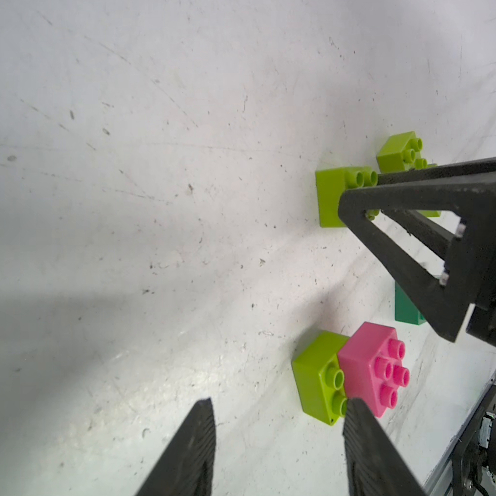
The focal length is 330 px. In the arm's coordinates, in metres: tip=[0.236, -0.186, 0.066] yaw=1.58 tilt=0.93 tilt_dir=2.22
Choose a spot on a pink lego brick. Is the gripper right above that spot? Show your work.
Pink lego brick: at (370, 356)
Where the gripper would land: (173, 366)
Gap right in the image ≈ 0.086 m
Gap up in the image ≈ -0.009 m, ignoring height (the point only appears above the landing spot because of the viewpoint)
Image right, in the arm's axes = (cos(yaw), sin(yaw)) = (cos(1.58), sin(1.58)) = (-0.009, 1.000)
Image up, in the arm's axes = (-sin(yaw), cos(yaw)) = (-1.000, -0.009)
Move = gap right * image right + gap up * image up = 0.086 * (-0.009, 1.000) + (-0.009) * (-1.000, -0.009) = (0.008, 0.086) m
Goal = tip + move = (0.236, -0.186) + (0.008, 0.086) = (0.244, -0.100) m
Length of the move = sqrt(0.008^2 + 0.086^2) = 0.086 m
Lined up (within 0.02 m)? 0.086 >= 0.02, so no
